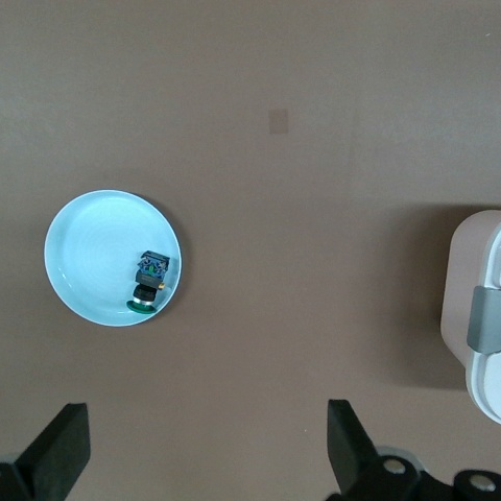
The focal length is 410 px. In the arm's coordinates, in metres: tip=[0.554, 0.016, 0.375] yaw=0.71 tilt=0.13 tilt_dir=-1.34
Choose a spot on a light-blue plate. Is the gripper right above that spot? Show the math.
Light-blue plate: at (99, 235)
Where the gripper would land: (246, 242)
Error right in the picture ~ -0.197 m
Error up in the picture ~ 0.013 m
Picture right, in the arm's axes = (cos(yaw), sin(yaw)) = (cos(0.71), sin(0.71)) = (0.758, 0.652)
Picture up, in the arm's axes = (-sin(yaw), cos(yaw)) = (-0.652, 0.758)
Move = error right * picture right + error up * picture up = -0.197 * (0.758, 0.652) + 0.013 * (-0.652, 0.758) = (-0.158, -0.119) m
Target = tip + move = (0.554, 0.016) + (-0.158, -0.119) = (0.396, -0.103) m
Length of the move = sqrt((-0.158)**2 + (-0.119)**2) = 0.198 m
Lined up (within 0.02 m)? 0.198 >= 0.02, so no
